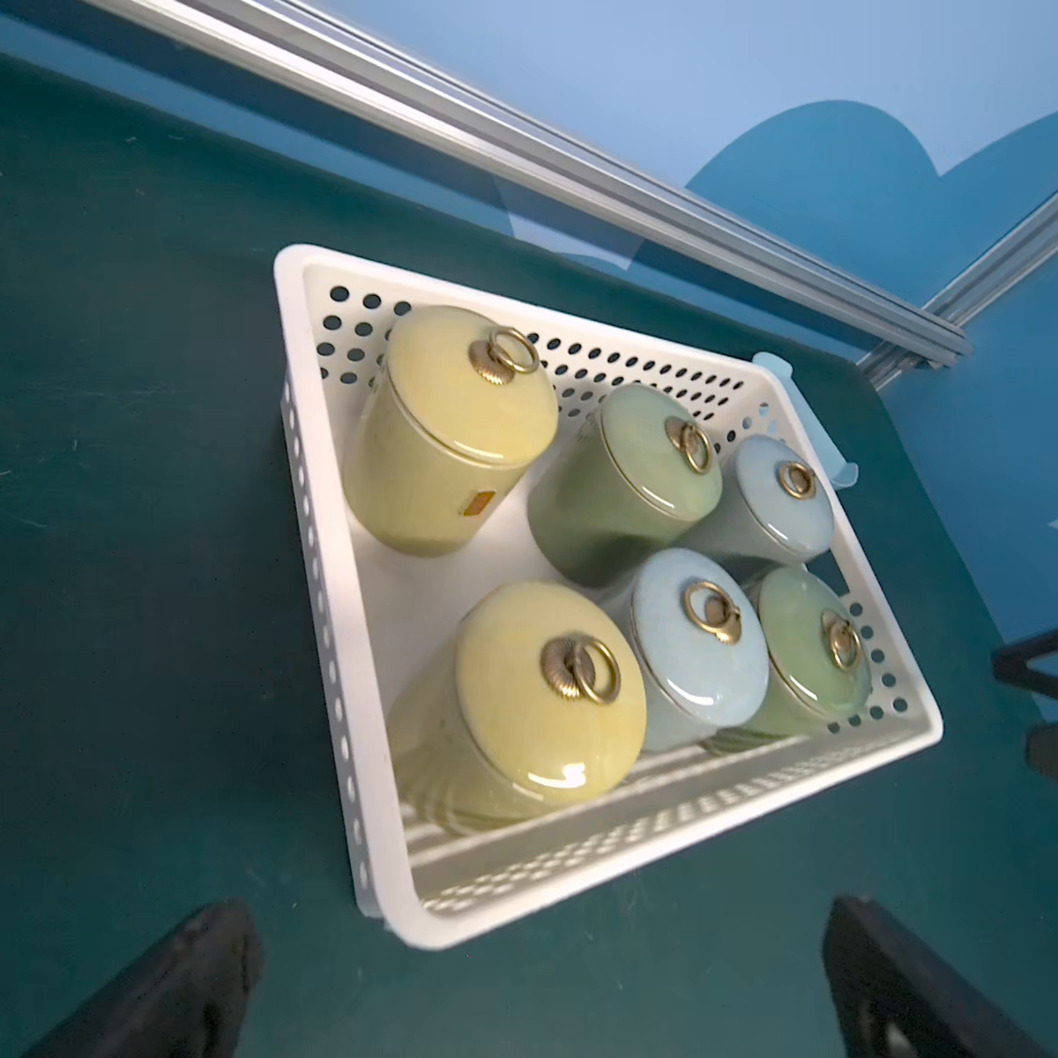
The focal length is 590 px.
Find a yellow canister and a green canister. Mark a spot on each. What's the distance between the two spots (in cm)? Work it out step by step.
Yellow canister: pixel (458, 416), depth ≈ 23.5 cm
Green canister: pixel (629, 487), depth ≈ 28.6 cm
Difference in the image plane ≈ 7.7 cm
Depth difference = 28.6 - 23.5 = 5.1 cm
Distance = sqrt(difference in the image plane^2 + depth difference^2) = sqrt(7.7^2 + 5.1^2) = 9.2 cm
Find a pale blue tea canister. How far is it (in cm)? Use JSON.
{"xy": [681, 611], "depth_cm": 24.8}
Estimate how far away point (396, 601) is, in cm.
28.2
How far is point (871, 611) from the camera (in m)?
0.36
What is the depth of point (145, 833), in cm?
20.3
